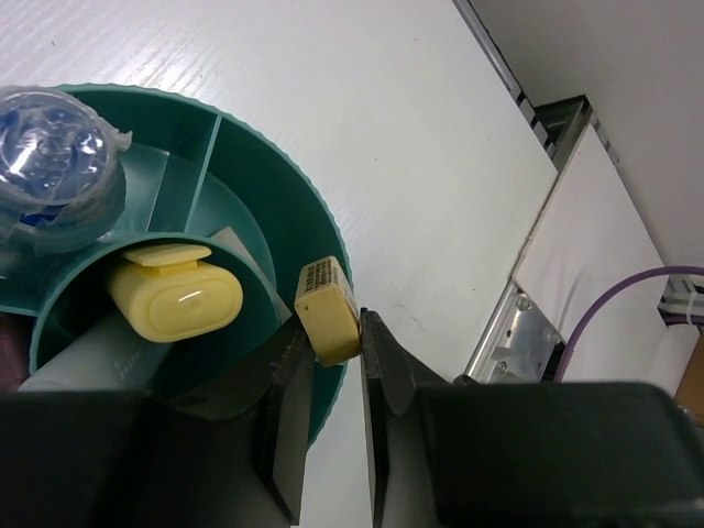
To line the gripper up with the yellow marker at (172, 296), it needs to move 0.030 metres left.
